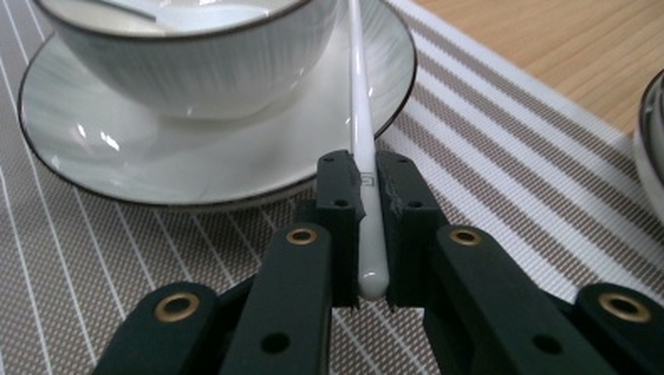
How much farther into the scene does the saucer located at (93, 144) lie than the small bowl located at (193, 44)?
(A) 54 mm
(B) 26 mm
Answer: (A)
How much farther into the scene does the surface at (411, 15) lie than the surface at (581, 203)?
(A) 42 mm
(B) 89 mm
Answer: (B)
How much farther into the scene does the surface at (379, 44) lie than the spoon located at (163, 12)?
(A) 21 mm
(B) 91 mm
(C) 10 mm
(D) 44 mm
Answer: (D)
